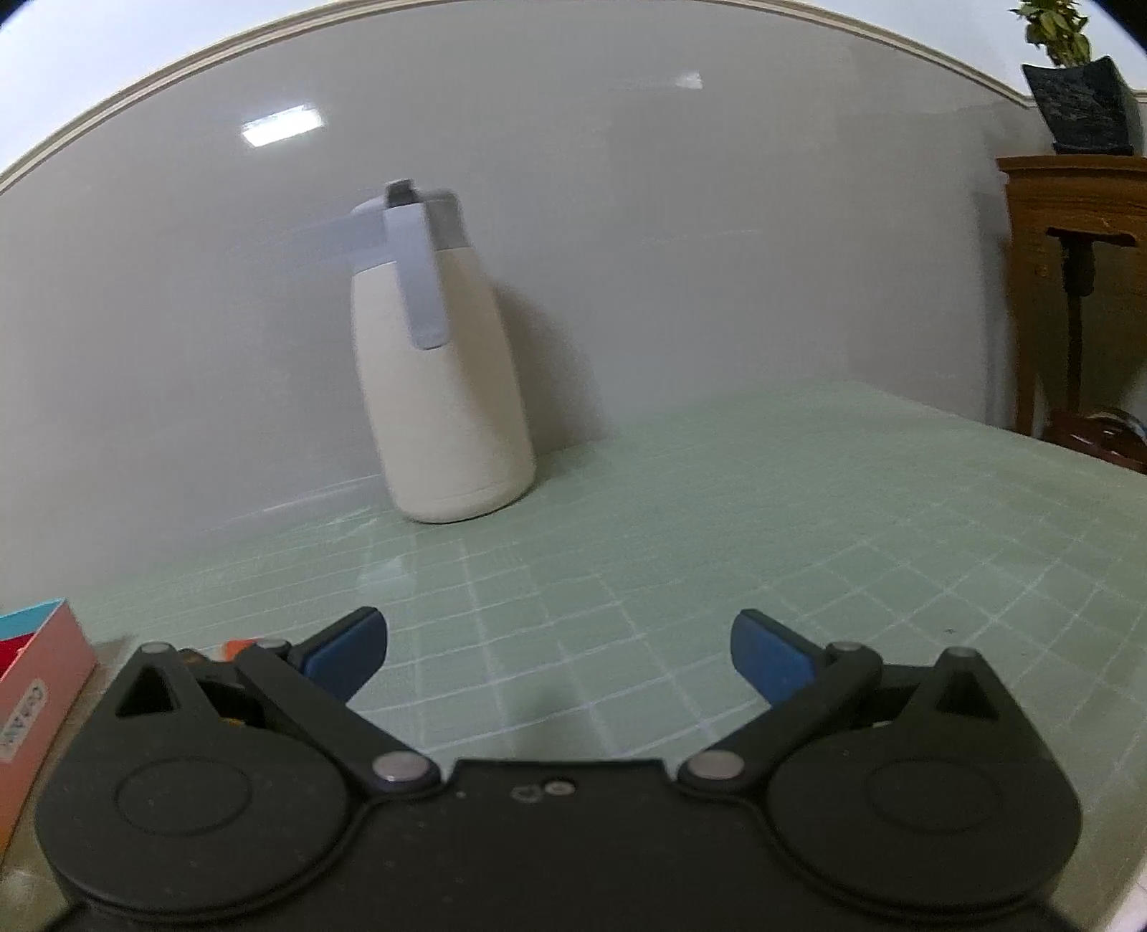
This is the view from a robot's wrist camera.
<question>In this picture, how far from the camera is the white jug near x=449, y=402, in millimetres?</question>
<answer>It's roughly 384 millimetres from the lens.</answer>
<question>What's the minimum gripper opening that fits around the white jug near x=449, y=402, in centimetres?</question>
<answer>My estimate is 12.1 centimetres.</answer>
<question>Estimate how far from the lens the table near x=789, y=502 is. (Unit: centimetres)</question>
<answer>It's about 34.2 centimetres away.</answer>
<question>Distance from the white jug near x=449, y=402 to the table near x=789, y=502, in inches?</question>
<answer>I'd say 10.0 inches.</answer>
